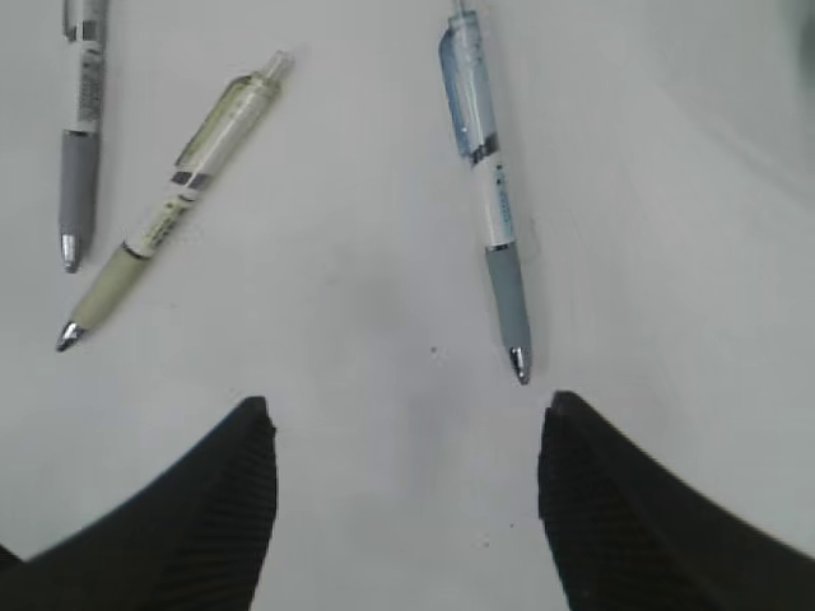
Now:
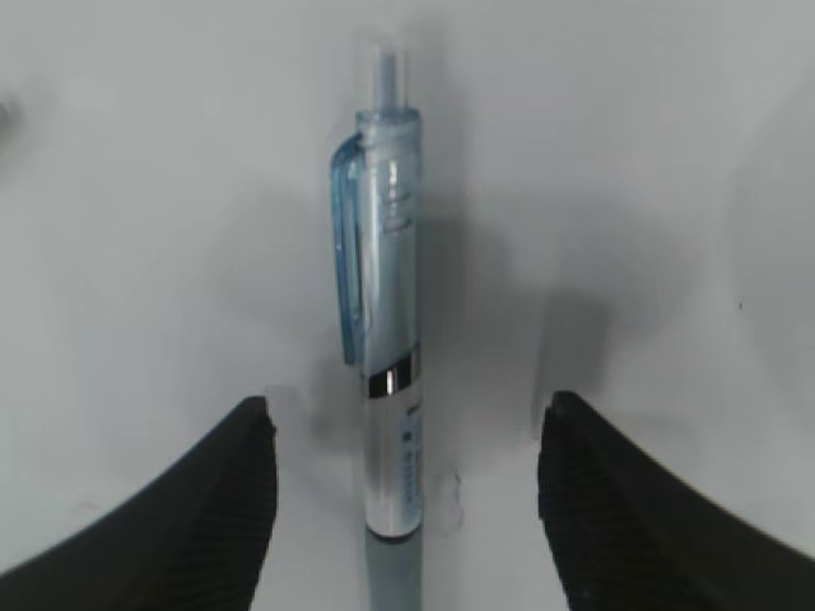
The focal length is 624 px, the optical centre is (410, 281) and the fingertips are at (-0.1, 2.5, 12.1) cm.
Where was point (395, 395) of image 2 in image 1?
[488, 158]
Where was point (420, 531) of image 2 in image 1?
[515, 244]
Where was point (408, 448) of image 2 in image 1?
[500, 189]
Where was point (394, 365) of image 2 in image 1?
[484, 142]
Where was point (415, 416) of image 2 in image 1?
[502, 170]
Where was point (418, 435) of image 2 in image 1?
[505, 182]
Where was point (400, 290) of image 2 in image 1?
[479, 96]
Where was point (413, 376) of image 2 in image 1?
[496, 147]
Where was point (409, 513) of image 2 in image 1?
[506, 230]
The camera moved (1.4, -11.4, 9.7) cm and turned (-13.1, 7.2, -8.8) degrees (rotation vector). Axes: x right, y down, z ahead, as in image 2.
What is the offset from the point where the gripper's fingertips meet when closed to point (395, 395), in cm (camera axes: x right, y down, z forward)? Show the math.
Same point in image 1: (488, 158)
Lens distortion: small
With the camera's turn undone = (488, 158) rotated by (13.1, -7.2, 8.8) degrees = (442, 11)
Disparity in y = 11 - 395 = -384 px
Pixels from centre = 11 - 281 = -270 px
Depth = (focal length * move down - pixels from centre * move ahead) / disparity = (624 * (-11.4) - (-270) * 9.7) / (-384) = (-7113.6 - (-2619)) / (-384) = -4494.6 / (-384) = 11.7 cm
Right of the camera = (x - centre x) * depth / focal length = (395 - 410) * 11.7 / 624 = -0.3 cm
Down from the camera = (y - centre y) * depth / focal length = (395 - 281) * 11.7 / 624 = 2.1 cm
From the fingertips = (right, down, depth) - fingertips = (-0.3, 2.1, 11.7) - (-0.1, 2.5, 12.1) = (-0.2, -0.4, -0.4) cm
Would the fingertips close on that exact spot? yes
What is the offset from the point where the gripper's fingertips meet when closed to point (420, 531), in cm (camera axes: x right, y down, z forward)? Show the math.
Same point in image 1: (515, 244)
Lens distortion: small
With the camera's turn undone = (515, 244) rotated by (13.1, -7.2, 8.8) degrees = (454, 109)
Disparity in y = 109 - 531 = -422 px
Pixels from centre = 109 - 281 = -172 px
Depth = (focal length * move down - pixels from centre * move ahead) / disparity = (624 * (-11.4) - (-172) * 9.7) / (-422) = (-7113.6 - (-1668.4)) / (-422) = -5445.2 / (-422) = 12.9 cm
Right of the camera = (x - centre x) * depth / focal length = (420 - 410) * 12.9 / 624 = 0.2 cm
Down from the camera = (y - centre y) * depth / focal length = (531 - 281) * 12.9 / 624 = 5.2 cm
From the fingertips = (right, down, depth) - fingertips = (0.2, 5.2, 12.9) - (-0.1, 2.5, 12.1) = (0.3, 2.7, 0.8) cm
Would the fingertips close on that exact spot? no
